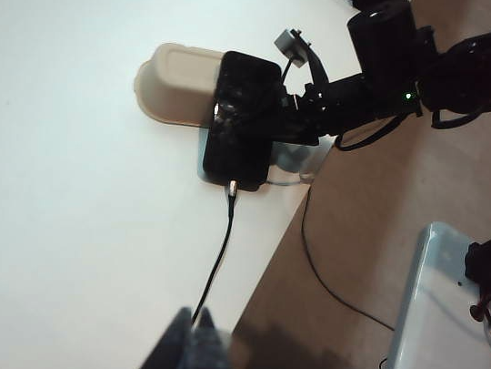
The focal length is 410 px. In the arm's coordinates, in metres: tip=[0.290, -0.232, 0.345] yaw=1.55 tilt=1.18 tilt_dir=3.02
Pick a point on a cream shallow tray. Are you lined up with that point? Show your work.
Cream shallow tray: at (177, 84)
Where the gripper would land, going straight down: below the picture
Gap right in the picture ≈ -0.003 m
Gap up in the picture ≈ 0.356 m
Picture right, in the arm's axes = (cos(yaw), sin(yaw)) = (cos(1.55), sin(1.55)) = (0.021, 1.000)
Picture up, in the arm's axes = (-sin(yaw), cos(yaw)) = (-1.000, 0.021)
Move = gap right × picture right + gap up × picture up = -0.003 × (0.021, 1.000) + 0.356 × (-1.000, 0.021) = (-0.356, 0.004) m
New position = tip + move = (0.290, -0.232) + (-0.356, 0.004) = (-0.066, -0.228) m
Distance to move = √((-0.356)² + 0.004²) = 0.356 m
Lined up (within 0.02 m)? 0.356 ≥ 0.02, so no
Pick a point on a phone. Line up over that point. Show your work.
Phone: at (238, 132)
Where the gripper would land, going straight down: below the picture
Gap right in the picture ≈ 0.078 m
Gap up in the picture ≈ 0.304 m
Picture right, in the arm's axes = (cos(yaw), sin(yaw)) = (cos(1.55), sin(1.55)) = (0.021, 1.000)
Picture up, in the arm's axes = (-sin(yaw), cos(yaw)) = (-1.000, 0.021)
Move = gap right × picture right + gap up × picture up = 0.078 × (0.021, 1.000) + 0.304 × (-1.000, 0.021) = (-0.302, 0.084) m
New position = tip + move = (0.290, -0.232) + (-0.302, 0.084) = (-0.012, -0.148) m
Distance to move = √((-0.302)² + 0.084²) = 0.313 m
Already lined up (within 0.02 m)? 0.313 ≥ 0.02, so no
